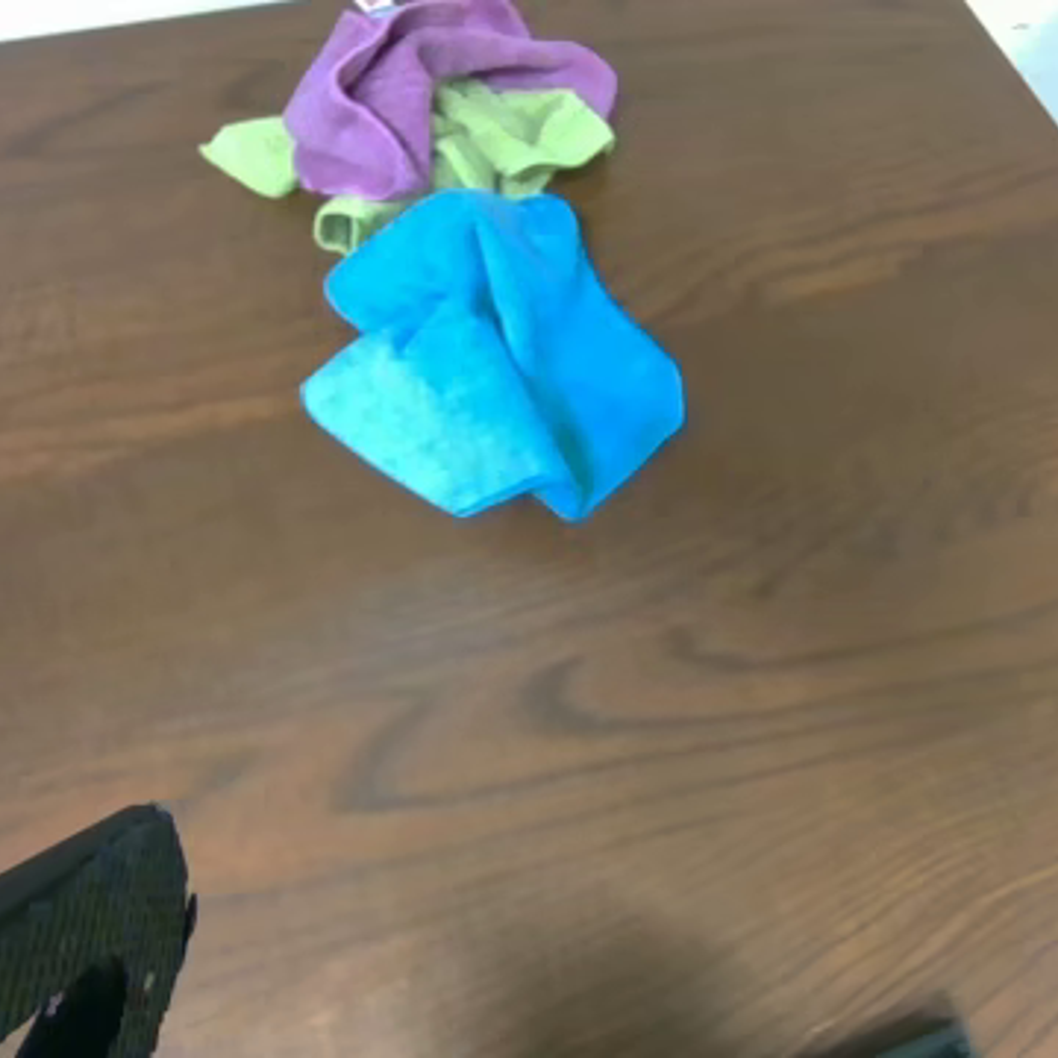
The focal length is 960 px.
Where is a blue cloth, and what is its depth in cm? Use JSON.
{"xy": [501, 386], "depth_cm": 47.9}
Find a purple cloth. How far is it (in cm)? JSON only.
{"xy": [357, 116], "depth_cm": 51.0}
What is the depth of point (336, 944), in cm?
41.2
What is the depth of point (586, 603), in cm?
49.0
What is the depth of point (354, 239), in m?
0.552
